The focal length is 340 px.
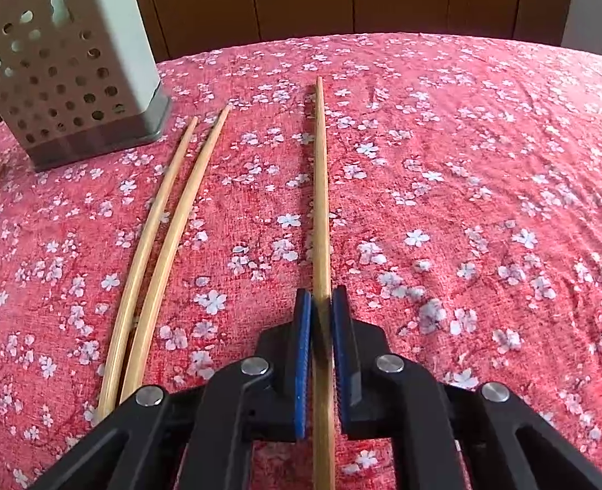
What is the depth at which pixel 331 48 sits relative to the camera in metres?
0.276

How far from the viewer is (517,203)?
0.506 feet

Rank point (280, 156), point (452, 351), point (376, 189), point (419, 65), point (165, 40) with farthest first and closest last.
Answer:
point (165, 40) → point (419, 65) → point (280, 156) → point (376, 189) → point (452, 351)

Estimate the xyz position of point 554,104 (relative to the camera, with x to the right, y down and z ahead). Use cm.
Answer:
(21.1, -11.2, 20.8)

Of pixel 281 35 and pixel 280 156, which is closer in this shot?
pixel 280 156

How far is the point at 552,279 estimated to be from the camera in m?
0.126

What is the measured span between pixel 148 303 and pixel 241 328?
4.4 centimetres

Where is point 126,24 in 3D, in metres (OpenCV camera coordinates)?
(-0.113, -0.135, 0.162)

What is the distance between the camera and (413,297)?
13.4 centimetres

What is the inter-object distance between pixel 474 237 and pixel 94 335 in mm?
184

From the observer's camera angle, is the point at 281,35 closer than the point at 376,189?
No

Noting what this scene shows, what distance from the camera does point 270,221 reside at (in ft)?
0.541

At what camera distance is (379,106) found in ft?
0.704

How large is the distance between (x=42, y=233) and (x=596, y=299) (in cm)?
31.6

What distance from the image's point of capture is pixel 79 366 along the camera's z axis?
12.7cm

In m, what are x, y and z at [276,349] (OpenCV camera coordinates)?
(-0.007, 0.028, 0.091)

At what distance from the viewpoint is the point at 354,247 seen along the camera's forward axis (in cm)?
15.1

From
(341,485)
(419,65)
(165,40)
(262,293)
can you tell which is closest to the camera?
(341,485)

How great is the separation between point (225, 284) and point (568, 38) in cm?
200.7

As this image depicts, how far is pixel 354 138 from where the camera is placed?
0.641 feet

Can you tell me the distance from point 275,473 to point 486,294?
4.29 inches

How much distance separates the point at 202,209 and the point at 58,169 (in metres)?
0.155

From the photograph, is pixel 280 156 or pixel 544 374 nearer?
pixel 544 374
